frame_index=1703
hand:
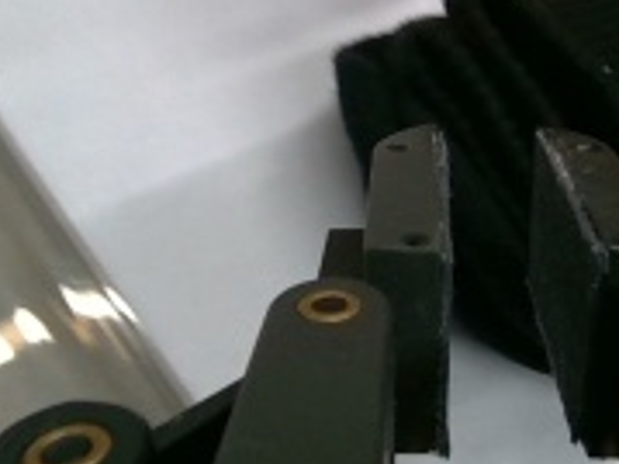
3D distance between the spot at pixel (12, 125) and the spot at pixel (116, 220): 0.9 inches
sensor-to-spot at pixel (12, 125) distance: 5.1 inches
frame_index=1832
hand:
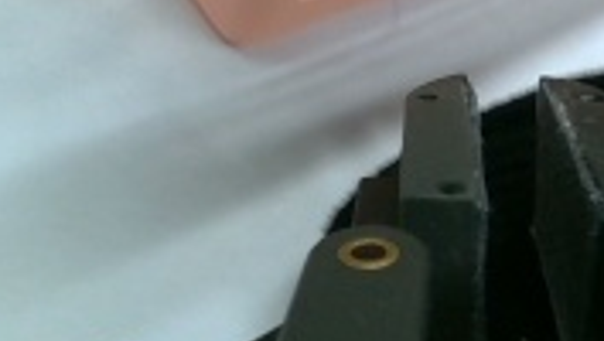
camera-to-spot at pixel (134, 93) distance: 5.9 inches
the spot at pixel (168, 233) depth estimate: 5.5 inches
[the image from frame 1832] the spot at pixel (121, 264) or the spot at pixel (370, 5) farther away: The spot at pixel (370, 5)
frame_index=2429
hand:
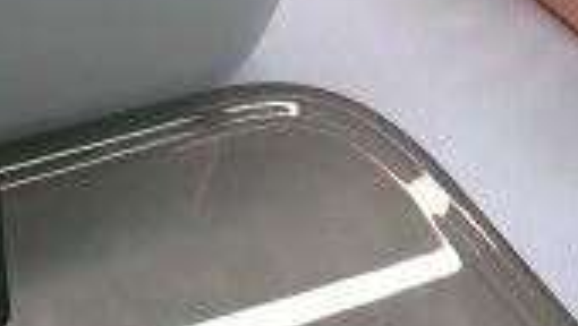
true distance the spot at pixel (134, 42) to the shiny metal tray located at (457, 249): 3.1 inches
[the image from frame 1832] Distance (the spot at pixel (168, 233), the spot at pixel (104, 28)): 1.8 inches
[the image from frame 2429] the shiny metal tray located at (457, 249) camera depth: 6.2 inches
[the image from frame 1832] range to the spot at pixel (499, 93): 7.2 inches
